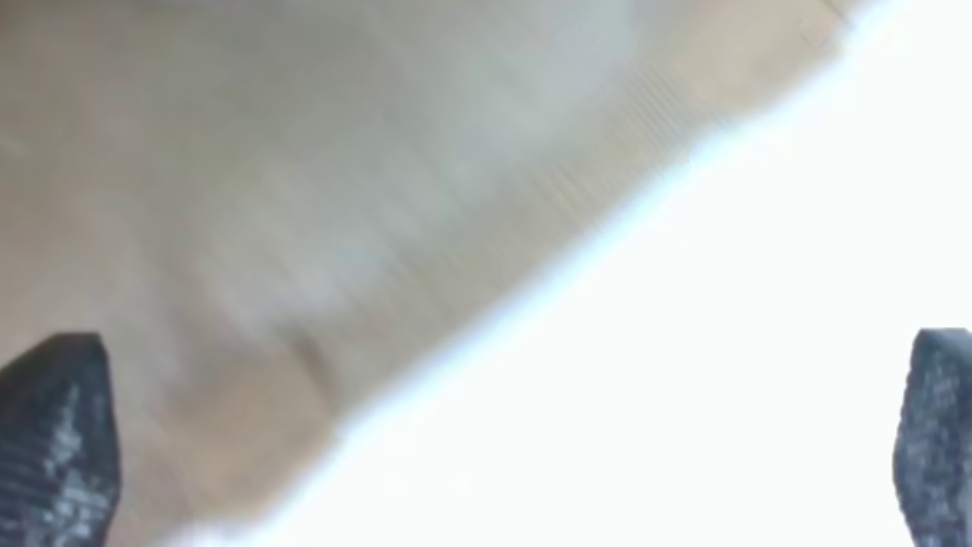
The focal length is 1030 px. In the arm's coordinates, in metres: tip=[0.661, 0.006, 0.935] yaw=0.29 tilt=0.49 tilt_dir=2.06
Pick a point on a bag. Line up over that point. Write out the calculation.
Bag: pixel (434, 119)
Where the gripper would land: (549, 299)
Offset right in the picture: about -0.035 m
Offset up in the picture: about 0.055 m
Picture right, in the arm's axes = (cos(yaw), sin(yaw)) = (cos(0.29), sin(0.29)) = (0.958, 0.286)
Picture up, in the arm's axes = (-sin(yaw), cos(yaw)) = (-0.286, 0.958)
Move = offset right * picture right + offset up * picture up = -0.035 * (0.958, 0.286) + 0.055 * (-0.286, 0.958) = (-0.049, 0.043) m
Target = tip + move = (0.661, 0.006) + (-0.049, 0.043) = (0.612, 0.049) m
Distance to move = sqrt((-0.049)^2 + 0.043^2) = 0.065 m
Lined up before moving (within 0.02 m)? 0.065 >= 0.02, so no
